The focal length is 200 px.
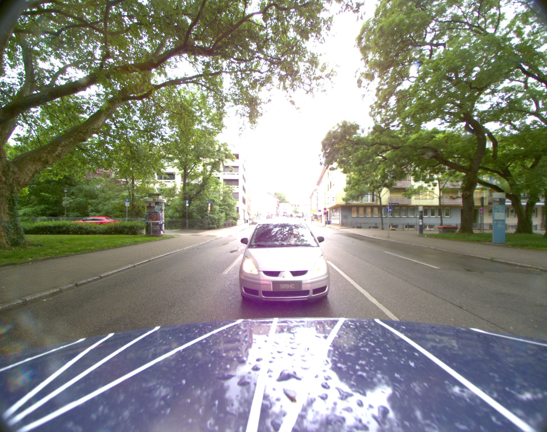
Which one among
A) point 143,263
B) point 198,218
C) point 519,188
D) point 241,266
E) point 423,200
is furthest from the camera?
point 423,200

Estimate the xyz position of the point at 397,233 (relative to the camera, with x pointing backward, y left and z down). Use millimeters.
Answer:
(-21325, -13598, 1896)

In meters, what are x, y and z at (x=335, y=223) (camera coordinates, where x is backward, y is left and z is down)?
(-40.75, -12.88, 1.65)

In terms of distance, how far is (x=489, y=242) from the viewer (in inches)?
447

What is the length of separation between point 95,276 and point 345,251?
9650mm

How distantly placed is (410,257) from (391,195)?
29494 millimetres

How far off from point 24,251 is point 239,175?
1594 inches

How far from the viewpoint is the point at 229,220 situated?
3273 centimetres

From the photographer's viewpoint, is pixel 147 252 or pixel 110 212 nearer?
pixel 147 252

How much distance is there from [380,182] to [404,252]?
1485 centimetres

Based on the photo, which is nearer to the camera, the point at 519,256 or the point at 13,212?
the point at 13,212

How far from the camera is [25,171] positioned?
25.7ft

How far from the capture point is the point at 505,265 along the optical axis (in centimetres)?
685

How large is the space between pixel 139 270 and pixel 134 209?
24990 mm

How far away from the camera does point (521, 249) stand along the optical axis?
30.0 ft

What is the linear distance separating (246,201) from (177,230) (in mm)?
40352

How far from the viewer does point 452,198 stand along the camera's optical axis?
3295 centimetres

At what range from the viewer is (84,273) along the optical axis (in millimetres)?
5998

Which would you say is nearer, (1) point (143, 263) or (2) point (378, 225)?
(1) point (143, 263)

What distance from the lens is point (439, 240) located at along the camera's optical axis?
13646mm

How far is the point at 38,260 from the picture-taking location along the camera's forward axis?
6774 millimetres

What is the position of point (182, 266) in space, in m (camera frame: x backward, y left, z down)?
(-7.11, 3.26, 1.83)

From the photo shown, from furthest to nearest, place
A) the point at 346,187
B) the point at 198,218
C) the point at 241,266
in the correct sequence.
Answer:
the point at 346,187, the point at 198,218, the point at 241,266
